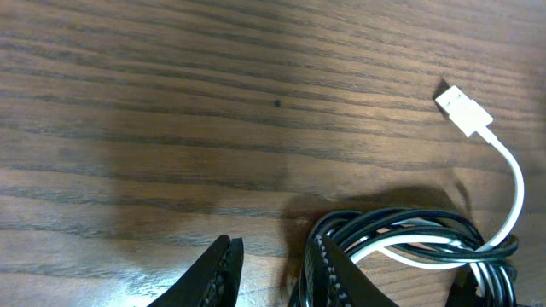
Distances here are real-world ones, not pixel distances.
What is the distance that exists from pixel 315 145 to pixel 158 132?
68 millimetres

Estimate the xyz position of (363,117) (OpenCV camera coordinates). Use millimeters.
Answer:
(44, -18, 138)

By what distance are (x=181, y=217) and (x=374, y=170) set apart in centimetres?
9.5

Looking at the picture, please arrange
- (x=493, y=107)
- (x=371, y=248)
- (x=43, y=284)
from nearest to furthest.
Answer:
1. (x=43, y=284)
2. (x=371, y=248)
3. (x=493, y=107)

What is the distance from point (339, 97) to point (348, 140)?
0.021m

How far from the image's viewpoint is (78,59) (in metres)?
0.098

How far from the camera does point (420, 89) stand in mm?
150

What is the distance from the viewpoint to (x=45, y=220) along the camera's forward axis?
9.6 cm

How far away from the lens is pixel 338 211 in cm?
13.1

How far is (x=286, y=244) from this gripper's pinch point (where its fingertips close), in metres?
0.033

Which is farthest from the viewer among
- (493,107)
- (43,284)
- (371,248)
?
(493,107)

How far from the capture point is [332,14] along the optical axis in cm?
13.1

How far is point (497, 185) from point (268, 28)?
170mm

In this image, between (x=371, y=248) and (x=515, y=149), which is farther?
(x=515, y=149)

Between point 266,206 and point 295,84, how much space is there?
56 millimetres

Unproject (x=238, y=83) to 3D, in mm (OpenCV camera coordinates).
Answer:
(-15, -30, 117)

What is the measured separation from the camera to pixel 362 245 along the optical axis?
0.398ft

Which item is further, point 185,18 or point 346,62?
point 346,62

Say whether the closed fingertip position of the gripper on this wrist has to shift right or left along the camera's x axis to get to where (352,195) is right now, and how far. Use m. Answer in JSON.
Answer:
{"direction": "right", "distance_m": 0.039}

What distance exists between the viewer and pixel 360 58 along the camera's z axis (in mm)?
136

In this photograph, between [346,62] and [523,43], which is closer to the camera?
[346,62]

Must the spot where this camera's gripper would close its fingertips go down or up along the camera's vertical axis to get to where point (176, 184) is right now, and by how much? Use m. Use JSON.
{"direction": "up", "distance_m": 0.021}

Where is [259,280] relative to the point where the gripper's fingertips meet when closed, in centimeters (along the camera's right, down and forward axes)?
(-0.6, 2.2, 2.8)

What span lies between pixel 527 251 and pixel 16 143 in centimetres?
28.3

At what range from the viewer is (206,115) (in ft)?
0.371

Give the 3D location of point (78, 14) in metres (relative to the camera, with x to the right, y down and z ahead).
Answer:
(-0.070, -0.050, 0.097)

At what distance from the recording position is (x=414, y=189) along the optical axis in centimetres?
15.0
